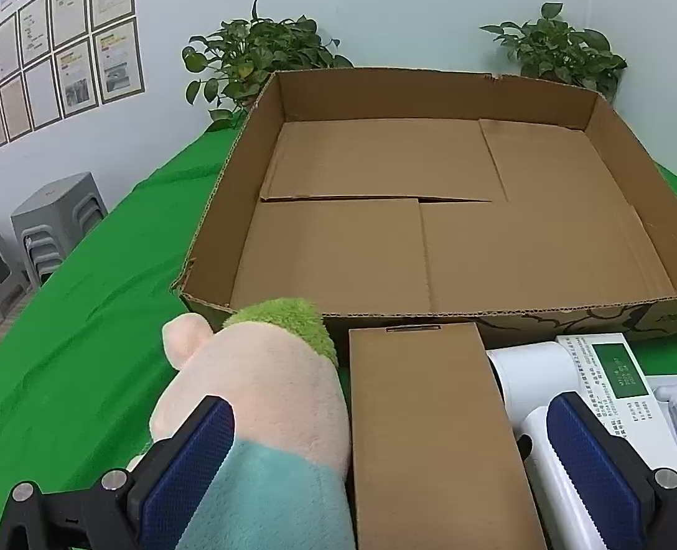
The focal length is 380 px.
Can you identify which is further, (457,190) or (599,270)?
(457,190)

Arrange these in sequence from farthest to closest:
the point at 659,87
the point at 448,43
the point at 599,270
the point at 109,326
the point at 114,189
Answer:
the point at 114,189, the point at 448,43, the point at 659,87, the point at 109,326, the point at 599,270

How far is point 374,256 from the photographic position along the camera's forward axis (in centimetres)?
33.4

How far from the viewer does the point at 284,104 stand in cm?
47.9

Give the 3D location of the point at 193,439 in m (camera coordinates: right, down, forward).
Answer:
(-0.039, 0.042, 0.089)

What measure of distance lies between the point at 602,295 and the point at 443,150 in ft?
0.808

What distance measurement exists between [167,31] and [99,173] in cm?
75.7

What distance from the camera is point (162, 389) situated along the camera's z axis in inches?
11.33

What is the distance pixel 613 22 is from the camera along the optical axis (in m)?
0.741

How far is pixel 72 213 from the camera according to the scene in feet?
3.770

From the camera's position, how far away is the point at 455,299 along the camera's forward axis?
0.298 meters

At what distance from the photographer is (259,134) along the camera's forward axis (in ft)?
1.325

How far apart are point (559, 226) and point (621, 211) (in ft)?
0.331

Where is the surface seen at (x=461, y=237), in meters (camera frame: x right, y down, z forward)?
(0.112, -0.035, 0.340)

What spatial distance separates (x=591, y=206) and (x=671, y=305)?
0.574 ft

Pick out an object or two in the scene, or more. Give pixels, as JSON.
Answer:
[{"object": "plush toy", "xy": [263, 414]}, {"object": "white printed carton", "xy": [612, 370]}, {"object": "white hair dryer", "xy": [531, 383]}, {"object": "closed brown box", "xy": [438, 476]}]

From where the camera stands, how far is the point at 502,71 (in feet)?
3.657

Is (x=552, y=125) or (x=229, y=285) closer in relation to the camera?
(x=229, y=285)
